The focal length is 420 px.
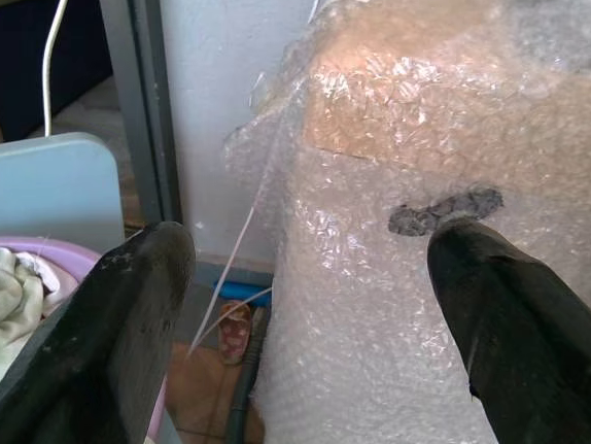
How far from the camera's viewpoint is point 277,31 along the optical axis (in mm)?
747

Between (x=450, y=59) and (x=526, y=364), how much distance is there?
0.158 meters

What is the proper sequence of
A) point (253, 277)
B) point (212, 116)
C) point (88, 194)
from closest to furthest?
point (88, 194), point (212, 116), point (253, 277)

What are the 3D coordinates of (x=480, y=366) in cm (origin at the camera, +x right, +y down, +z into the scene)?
(3.5, 2.7, 8.0)

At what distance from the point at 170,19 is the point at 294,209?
66.1cm

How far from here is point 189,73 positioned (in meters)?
0.812

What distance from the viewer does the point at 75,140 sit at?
0.450 metres

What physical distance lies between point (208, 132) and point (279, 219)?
0.653 meters

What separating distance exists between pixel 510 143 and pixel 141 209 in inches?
35.20

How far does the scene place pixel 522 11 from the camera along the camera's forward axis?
188mm

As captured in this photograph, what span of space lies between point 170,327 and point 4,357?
0.311 metres

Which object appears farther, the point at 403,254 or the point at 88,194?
the point at 88,194

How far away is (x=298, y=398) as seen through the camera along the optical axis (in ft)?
1.079

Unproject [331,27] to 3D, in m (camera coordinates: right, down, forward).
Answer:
(0.018, -0.097, 0.208)

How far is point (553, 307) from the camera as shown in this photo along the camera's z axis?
6.6 cm

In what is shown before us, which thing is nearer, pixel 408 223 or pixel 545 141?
pixel 545 141

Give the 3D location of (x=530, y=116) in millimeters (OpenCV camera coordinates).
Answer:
(104, -47, 187)

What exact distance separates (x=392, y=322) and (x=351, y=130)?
0.388ft

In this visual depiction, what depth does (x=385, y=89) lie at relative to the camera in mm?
197

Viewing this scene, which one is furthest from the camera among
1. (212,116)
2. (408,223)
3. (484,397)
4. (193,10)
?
(212,116)

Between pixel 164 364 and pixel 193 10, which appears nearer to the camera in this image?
pixel 164 364

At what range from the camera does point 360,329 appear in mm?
261

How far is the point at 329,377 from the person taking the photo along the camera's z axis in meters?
0.292
